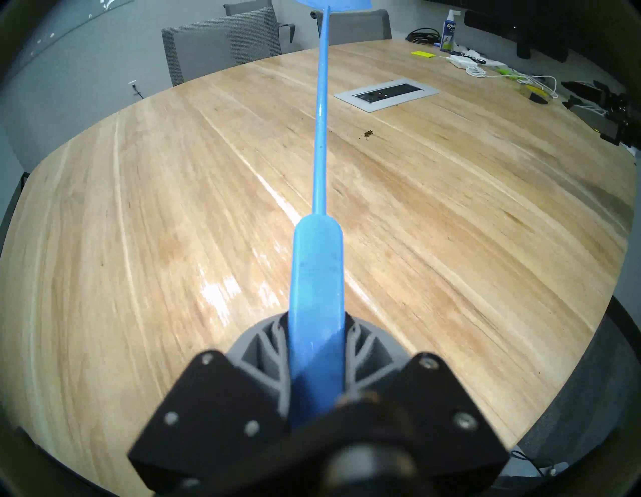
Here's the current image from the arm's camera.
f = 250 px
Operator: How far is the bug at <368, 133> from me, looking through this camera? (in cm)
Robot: Its depth is about 41.4 cm.
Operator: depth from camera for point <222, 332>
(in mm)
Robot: Looks like 211 mm.
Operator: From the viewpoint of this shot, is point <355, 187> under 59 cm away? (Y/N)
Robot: Y
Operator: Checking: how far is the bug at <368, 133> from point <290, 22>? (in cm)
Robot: Around 245.8 cm.
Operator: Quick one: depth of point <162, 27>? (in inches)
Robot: It's roughly 62.4 in from the lens.
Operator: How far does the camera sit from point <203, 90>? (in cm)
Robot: The depth is 61.5 cm.
